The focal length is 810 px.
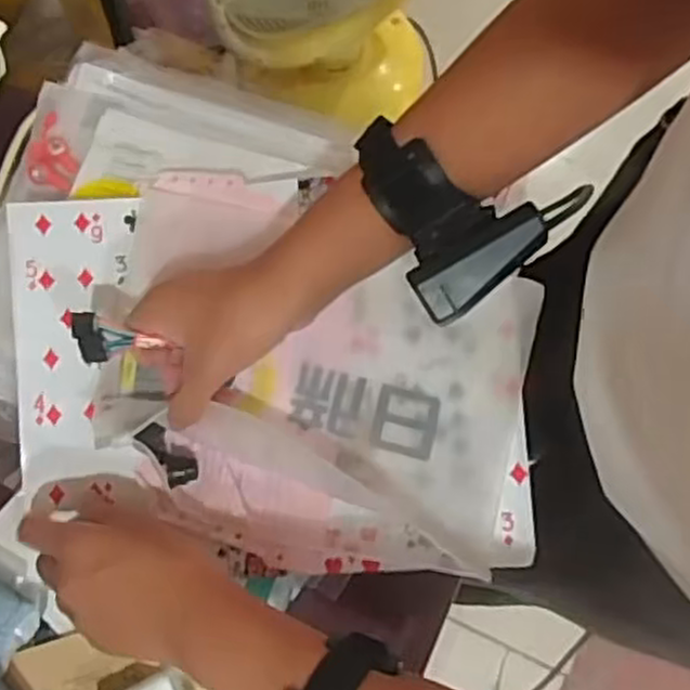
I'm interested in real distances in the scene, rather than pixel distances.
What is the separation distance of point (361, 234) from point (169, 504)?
0.689 ft

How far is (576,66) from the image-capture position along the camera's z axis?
358 mm

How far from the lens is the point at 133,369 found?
50.6 cm

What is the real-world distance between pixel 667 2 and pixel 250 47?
0.951 meters

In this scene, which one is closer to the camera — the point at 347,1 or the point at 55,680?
the point at 55,680

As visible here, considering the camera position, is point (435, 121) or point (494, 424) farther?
point (494, 424)

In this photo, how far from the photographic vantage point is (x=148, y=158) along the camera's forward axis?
20.85 inches

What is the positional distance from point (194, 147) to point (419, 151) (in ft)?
0.678

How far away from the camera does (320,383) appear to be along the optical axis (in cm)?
49.6

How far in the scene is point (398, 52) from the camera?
1475 millimetres

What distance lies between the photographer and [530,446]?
1.675ft

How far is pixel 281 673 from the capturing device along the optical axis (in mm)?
381

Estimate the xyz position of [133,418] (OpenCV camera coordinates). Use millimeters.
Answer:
(-128, 45, 477)

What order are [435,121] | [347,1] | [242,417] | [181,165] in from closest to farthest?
[435,121], [242,417], [181,165], [347,1]

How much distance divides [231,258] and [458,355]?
0.499 feet

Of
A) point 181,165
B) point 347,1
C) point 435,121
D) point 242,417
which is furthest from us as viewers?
point 347,1

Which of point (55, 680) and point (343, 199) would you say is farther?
point (55, 680)

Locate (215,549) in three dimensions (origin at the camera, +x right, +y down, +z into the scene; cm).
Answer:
(-8.0, 12.5, 49.1)

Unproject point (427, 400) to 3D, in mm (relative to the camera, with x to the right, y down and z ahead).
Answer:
(48, 33, 500)

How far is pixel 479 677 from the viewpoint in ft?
3.949

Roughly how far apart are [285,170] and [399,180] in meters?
0.160

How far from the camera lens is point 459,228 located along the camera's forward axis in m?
0.404

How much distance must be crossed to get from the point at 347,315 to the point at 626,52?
214 millimetres
